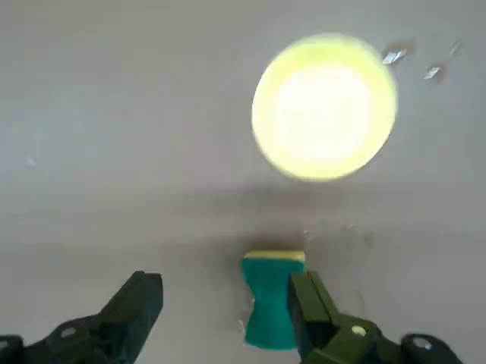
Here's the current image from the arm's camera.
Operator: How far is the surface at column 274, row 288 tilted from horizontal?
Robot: 3 degrees
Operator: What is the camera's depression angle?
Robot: 74 degrees
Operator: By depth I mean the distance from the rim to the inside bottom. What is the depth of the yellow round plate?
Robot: 0.037 m
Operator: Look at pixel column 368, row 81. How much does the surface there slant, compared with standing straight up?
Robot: 33 degrees
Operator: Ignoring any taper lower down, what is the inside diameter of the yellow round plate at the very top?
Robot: 0.108 m
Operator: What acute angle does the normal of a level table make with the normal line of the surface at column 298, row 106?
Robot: 4 degrees
